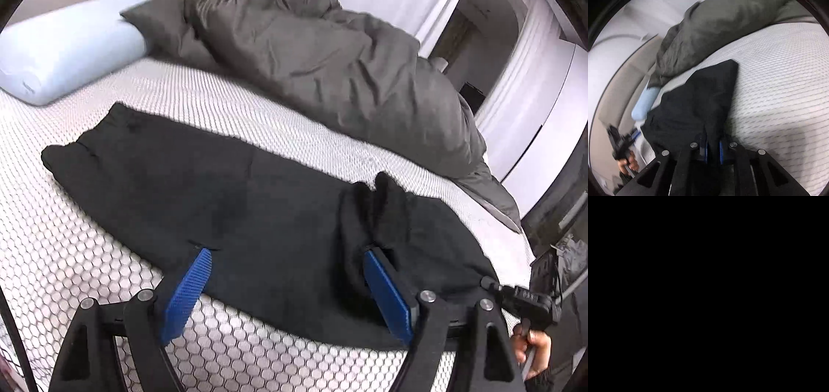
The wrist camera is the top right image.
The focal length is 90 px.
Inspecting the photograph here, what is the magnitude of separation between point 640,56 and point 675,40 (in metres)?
1.065

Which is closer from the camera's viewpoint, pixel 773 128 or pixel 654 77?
pixel 773 128

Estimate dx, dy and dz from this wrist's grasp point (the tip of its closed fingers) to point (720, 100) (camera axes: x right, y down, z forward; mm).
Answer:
(13, -39, 30)

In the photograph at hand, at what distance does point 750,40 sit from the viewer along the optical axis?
259 millimetres

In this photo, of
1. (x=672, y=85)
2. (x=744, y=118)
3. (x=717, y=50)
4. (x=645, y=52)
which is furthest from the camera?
(x=645, y=52)

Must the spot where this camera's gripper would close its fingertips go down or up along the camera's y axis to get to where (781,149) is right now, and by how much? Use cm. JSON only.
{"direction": "down", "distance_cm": 2.4}

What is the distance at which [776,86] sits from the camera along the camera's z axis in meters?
0.130

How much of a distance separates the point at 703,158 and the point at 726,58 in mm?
300

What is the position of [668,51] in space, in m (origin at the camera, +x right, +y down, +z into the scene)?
(-0.309, -0.360, 0.530)

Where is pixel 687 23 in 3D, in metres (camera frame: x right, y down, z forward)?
(-0.120, -0.388, 0.328)

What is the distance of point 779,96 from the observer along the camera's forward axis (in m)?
0.120

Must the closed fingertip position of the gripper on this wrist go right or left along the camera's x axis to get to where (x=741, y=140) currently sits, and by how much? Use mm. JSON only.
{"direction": "right", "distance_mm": 44}

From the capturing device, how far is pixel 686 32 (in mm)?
358

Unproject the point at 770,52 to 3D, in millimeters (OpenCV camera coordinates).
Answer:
(145, -124, 173)

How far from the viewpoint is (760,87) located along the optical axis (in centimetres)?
15.1

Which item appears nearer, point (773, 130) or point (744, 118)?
point (773, 130)

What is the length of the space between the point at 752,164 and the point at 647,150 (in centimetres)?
46.6

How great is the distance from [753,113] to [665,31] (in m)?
2.029

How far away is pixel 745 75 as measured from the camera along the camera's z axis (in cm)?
19.1

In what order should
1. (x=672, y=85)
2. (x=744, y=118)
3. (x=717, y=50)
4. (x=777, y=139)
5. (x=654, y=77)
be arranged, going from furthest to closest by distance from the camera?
1. (x=654, y=77)
2. (x=672, y=85)
3. (x=717, y=50)
4. (x=744, y=118)
5. (x=777, y=139)

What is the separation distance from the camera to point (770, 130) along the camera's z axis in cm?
10.7

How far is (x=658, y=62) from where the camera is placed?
0.614 meters

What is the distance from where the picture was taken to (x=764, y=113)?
125 mm

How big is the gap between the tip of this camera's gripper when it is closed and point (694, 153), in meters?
0.062

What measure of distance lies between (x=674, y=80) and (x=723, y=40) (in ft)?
1.263

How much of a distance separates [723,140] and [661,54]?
0.803m
